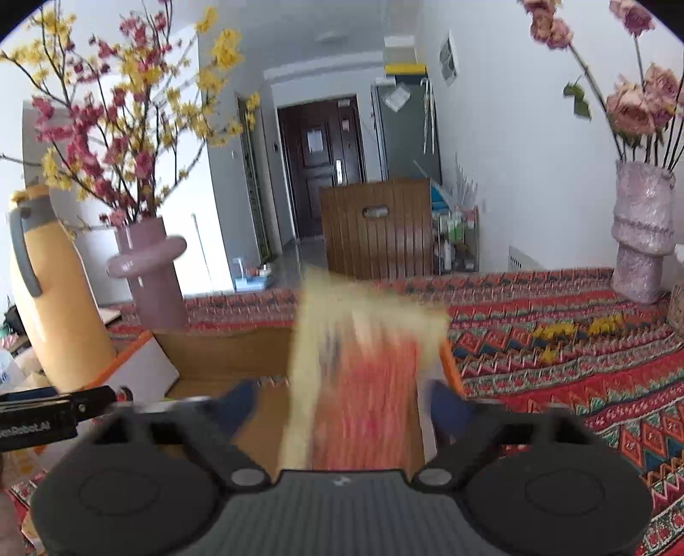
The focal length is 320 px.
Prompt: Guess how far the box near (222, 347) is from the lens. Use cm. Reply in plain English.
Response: The range from the camera to the box near (222, 347) is 32.9cm.

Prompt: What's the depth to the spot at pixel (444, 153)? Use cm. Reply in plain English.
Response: Measured from the camera, the spot at pixel (444, 153) is 237.2cm away.

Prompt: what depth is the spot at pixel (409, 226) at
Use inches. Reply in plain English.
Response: From the lens, the spot at pixel (409, 226) is about 41.4in away.

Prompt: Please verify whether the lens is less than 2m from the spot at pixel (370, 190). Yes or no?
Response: Yes.

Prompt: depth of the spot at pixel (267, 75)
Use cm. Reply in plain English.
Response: Seen from the camera, the spot at pixel (267, 75) lies at a depth of 332.2cm.

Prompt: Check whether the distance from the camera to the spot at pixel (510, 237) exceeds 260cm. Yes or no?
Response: No.

